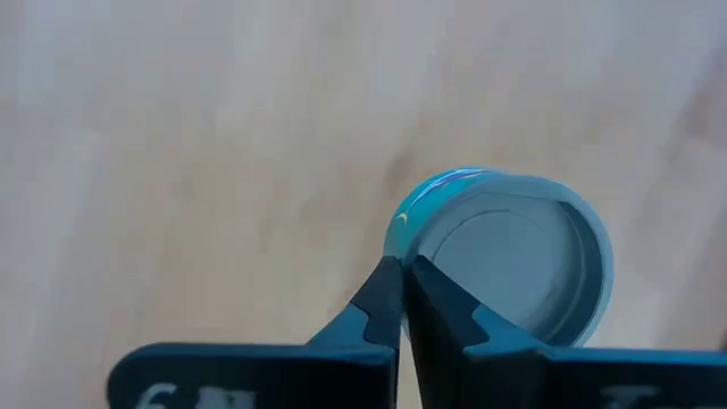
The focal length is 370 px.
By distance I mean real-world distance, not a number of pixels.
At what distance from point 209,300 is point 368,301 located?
15.3cm

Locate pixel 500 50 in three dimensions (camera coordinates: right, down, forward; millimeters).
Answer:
(71, -84, 194)

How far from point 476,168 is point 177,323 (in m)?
0.182

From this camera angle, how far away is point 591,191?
207 millimetres

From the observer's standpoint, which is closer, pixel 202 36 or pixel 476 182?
pixel 476 182

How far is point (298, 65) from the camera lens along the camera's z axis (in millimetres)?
186

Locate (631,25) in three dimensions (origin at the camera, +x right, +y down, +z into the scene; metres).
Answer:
(0.144, -0.099, 0.198)

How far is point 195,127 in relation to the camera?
186 millimetres

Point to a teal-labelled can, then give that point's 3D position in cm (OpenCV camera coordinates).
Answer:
(499, 256), at (4.6, 1.6, 12.7)

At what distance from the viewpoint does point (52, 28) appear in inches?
6.87

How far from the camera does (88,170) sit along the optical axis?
18.4cm

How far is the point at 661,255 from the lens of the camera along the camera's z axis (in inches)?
8.52

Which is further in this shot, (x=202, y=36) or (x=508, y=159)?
(x=508, y=159)

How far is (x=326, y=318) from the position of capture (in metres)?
0.204

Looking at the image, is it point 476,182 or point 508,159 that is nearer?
point 476,182

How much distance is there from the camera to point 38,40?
175 mm

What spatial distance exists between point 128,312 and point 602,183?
0.889ft

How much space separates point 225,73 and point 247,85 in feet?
0.040
